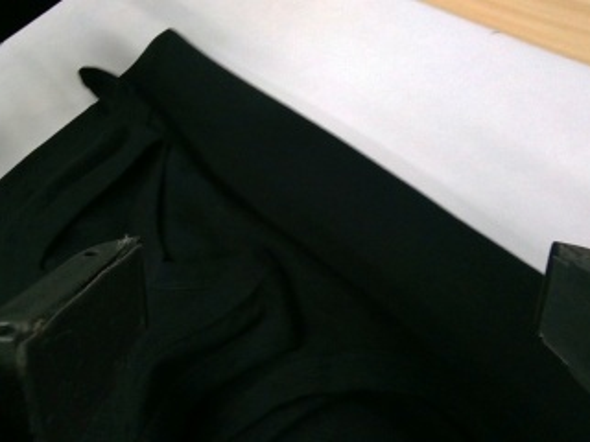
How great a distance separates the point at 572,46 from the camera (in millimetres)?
266

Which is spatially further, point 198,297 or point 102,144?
point 102,144

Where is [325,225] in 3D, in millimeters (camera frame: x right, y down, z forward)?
(17, 3, 219)

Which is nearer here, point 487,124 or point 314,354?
point 314,354

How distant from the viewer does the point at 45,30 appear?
1.362ft

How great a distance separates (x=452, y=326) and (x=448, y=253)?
0.117 feet

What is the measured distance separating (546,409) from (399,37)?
23.9cm

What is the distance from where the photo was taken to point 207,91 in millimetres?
298

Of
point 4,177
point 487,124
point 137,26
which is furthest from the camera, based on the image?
point 137,26

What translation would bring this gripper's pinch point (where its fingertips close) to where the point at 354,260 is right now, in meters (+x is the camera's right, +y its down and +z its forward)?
(0.021, 0.014, 0.093)

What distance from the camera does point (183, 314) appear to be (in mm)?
216

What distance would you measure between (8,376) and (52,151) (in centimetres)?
30.8

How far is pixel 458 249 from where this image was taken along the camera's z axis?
0.194 meters

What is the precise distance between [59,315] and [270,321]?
5.80 inches

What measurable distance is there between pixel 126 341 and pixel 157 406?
13.5cm

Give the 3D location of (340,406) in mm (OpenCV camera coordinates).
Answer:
(20, 82, 176)

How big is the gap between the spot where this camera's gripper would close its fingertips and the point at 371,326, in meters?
0.091

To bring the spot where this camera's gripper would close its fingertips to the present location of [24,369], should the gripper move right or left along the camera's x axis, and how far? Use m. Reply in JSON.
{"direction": "left", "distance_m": 0.047}

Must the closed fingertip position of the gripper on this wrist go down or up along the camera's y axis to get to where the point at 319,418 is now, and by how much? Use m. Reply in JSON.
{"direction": "down", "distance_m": 0.081}

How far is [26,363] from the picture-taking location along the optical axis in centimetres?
5.4

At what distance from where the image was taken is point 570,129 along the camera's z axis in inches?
8.38

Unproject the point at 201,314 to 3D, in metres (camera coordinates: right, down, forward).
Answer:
(-0.049, 0.049, 0.213)

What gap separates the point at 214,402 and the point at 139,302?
0.402 feet

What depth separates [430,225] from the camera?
204 mm

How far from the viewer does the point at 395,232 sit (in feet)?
0.679

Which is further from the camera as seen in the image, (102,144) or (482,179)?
(102,144)

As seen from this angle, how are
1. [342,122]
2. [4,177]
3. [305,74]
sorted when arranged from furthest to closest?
[4,177] > [305,74] > [342,122]
